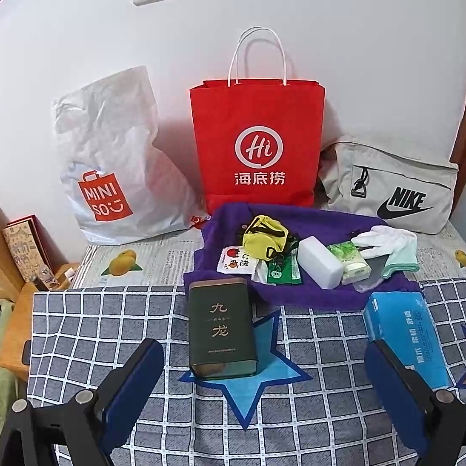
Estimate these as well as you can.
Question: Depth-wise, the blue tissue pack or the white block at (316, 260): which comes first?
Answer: the blue tissue pack

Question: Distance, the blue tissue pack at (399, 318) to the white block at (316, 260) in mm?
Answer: 153 mm

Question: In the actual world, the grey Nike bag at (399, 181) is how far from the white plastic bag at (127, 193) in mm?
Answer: 518 mm

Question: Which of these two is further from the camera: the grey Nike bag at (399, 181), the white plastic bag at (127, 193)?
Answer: the grey Nike bag

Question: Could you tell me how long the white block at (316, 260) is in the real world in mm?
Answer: 90 mm

